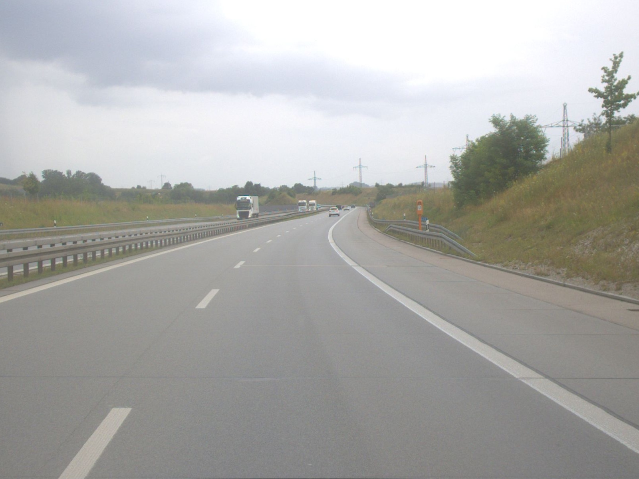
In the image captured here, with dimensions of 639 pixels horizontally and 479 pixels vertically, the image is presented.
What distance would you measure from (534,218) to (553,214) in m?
4.16

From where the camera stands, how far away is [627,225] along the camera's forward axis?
38120 mm

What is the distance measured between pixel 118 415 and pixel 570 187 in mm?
52557

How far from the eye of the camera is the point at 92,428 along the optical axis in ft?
32.0

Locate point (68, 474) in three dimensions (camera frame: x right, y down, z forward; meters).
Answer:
(-1.46, 1.36, 7.95)

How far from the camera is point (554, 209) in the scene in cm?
5688

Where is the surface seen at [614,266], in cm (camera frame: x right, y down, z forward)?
(688, 62, 3209)

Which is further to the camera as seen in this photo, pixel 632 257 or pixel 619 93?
pixel 619 93

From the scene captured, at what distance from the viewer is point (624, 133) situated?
6407 centimetres

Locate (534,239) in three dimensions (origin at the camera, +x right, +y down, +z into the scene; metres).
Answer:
(7.80, 0.01, 49.90)

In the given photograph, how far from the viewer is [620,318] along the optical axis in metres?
21.0

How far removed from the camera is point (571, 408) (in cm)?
1098

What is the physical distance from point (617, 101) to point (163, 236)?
72.0ft

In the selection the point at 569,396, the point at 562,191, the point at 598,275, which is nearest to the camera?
the point at 569,396

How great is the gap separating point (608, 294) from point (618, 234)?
1065 cm

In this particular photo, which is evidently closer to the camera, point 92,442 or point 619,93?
point 92,442

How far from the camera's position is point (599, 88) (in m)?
64.3

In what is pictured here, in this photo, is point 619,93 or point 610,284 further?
point 619,93

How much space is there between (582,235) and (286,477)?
3566 centimetres

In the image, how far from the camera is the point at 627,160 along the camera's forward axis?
5895cm

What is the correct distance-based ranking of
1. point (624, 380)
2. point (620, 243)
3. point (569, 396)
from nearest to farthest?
point (569, 396) → point (624, 380) → point (620, 243)

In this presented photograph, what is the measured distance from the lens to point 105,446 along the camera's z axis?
901 centimetres

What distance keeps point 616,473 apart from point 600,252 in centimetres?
2838
